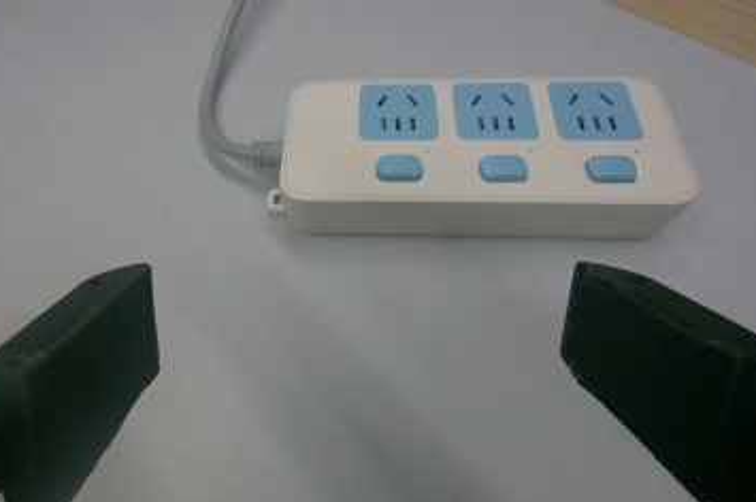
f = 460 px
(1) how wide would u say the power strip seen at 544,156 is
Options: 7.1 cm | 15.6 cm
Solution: 7.1 cm
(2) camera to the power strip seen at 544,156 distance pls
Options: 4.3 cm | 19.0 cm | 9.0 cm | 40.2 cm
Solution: 19.0 cm
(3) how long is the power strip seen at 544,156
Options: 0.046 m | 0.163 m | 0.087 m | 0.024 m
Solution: 0.163 m
